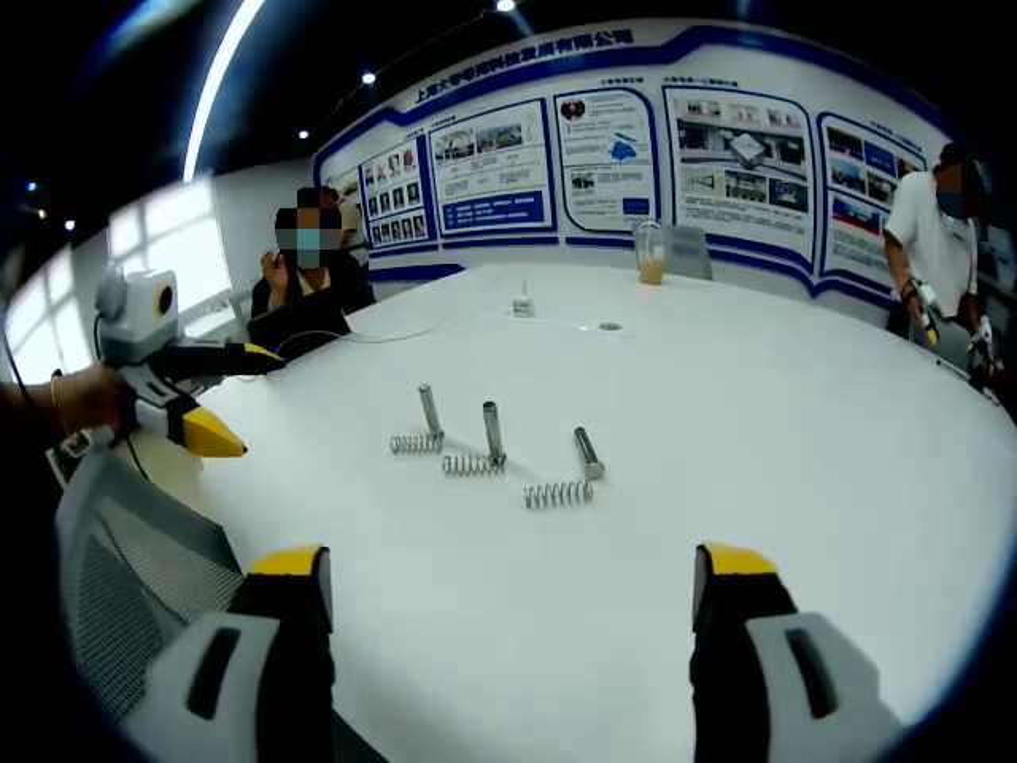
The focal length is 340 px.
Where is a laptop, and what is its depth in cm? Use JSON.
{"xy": [305, 325], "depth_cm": 60.2}
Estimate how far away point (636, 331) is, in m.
0.533
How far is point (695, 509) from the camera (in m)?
0.219
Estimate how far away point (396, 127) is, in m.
2.404
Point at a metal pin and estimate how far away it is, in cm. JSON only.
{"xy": [595, 469], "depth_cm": 25.7}
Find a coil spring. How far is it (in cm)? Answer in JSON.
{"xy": [556, 493], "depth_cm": 25.2}
